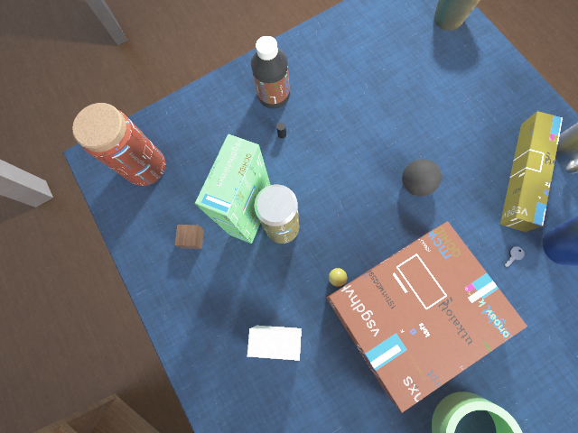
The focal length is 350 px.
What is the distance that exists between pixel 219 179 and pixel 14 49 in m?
1.920

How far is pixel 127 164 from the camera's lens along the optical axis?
1.609ft

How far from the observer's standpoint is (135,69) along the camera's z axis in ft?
5.202

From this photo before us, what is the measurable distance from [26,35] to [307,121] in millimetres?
1821

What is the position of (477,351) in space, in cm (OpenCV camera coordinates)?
(23.6, 16.9, 43.3)

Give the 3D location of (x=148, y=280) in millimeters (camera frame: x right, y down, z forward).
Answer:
(-218, 100, 536)

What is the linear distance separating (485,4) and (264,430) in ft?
6.342

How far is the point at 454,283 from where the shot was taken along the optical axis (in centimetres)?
45.4

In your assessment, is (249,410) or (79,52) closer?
(249,410)

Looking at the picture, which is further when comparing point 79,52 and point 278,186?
point 79,52

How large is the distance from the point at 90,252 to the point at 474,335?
1.400 m

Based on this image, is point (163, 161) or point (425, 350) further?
point (163, 161)

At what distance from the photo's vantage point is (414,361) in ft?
1.421

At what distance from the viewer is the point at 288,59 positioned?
2.041 ft

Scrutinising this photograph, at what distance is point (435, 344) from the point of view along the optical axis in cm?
43.7

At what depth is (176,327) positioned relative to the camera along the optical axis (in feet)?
1.697

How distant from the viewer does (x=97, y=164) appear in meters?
0.588
